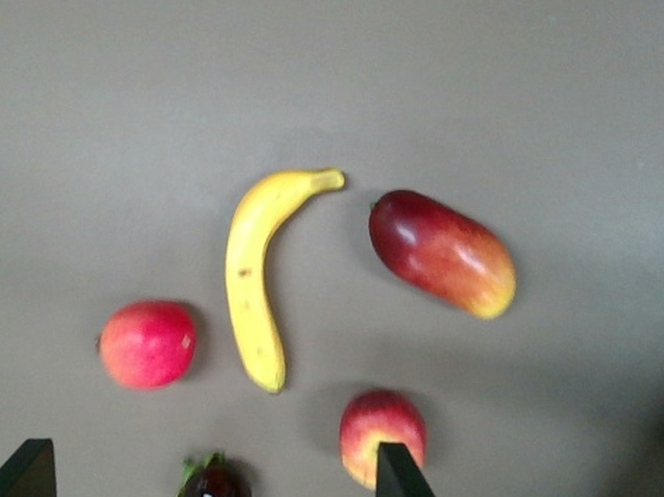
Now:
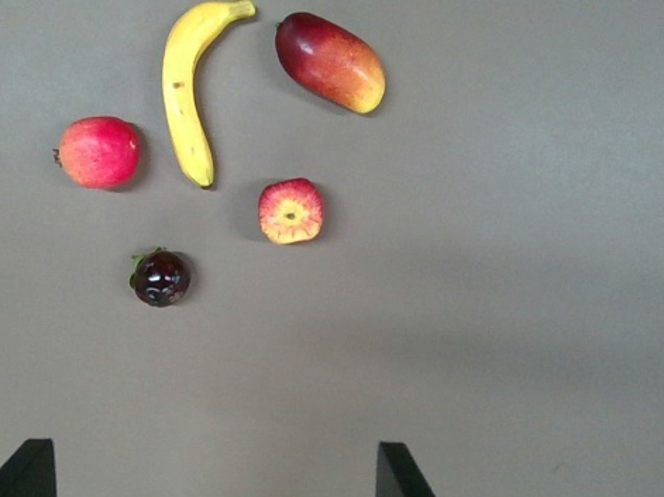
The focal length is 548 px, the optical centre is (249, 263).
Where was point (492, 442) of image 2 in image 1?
out of view
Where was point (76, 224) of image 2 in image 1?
[121, 414]
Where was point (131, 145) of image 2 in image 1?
[185, 343]
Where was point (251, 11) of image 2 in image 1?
[339, 183]
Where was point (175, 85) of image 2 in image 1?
[241, 273]
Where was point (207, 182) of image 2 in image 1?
[277, 387]
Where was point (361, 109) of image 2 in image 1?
[481, 314]
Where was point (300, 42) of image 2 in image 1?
[402, 230]
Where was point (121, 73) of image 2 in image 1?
[181, 245]
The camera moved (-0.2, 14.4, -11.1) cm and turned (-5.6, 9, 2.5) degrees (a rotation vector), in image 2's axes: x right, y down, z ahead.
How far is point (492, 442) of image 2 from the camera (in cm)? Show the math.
Same point in image 1: out of view, so can't triangulate
Depth by eye ≈ 62.5 cm
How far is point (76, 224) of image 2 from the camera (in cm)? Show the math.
Same point in image 1: (121, 414)
Lens distortion: small
Corrected for the turn = (121, 414) rotated by (5.6, -9, -2.5) degrees = (36, 371)
Disparity in y = 371 - 224 = 147 px
Pixels from centre = 371 - 263 = 108 px
Depth = (focal length * move down - pixels from centre * move ahead) / disparity = (548 * 14.4 - 108 * (-11.1)) / 147 = (7891.2 - (-1198.8)) / 147 = 9090 / 147 = 61.8 cm
